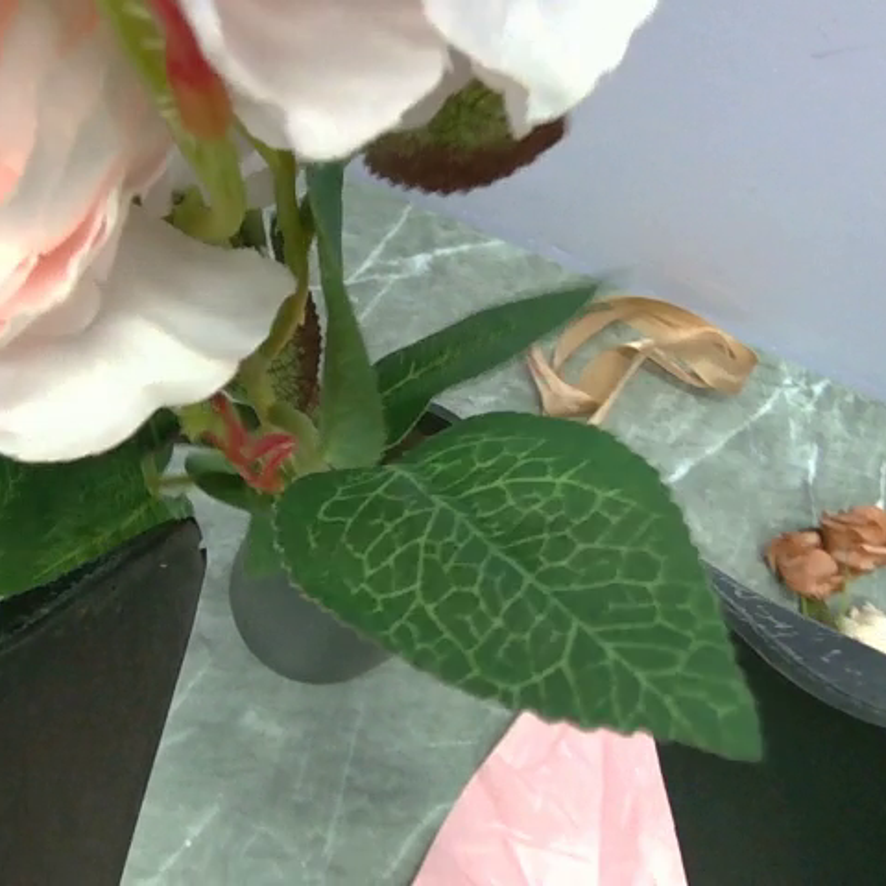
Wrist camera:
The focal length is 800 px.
Turn the image upside down: which of the rust rose @ 807,571 or the tan ribbon @ 683,342 would now appear higher?
=> the rust rose
Rotate the picture 90 degrees clockwise: which edge, top or bottom, is the rust rose @ 807,571 now closer to?
=> bottom
